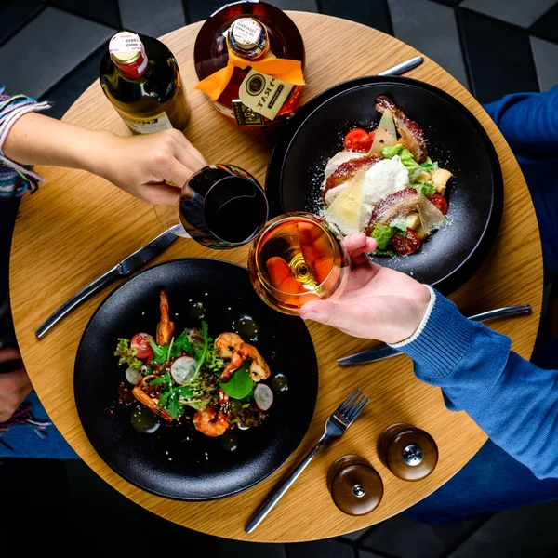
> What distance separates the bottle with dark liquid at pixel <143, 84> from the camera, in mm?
about 858 mm
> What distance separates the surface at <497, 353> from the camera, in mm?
about 912 mm
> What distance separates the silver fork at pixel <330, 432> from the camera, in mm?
about 957 mm
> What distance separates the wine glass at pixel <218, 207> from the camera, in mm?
about 852 mm
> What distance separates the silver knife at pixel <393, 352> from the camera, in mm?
about 954 mm
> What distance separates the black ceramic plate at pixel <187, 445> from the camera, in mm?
about 959 mm
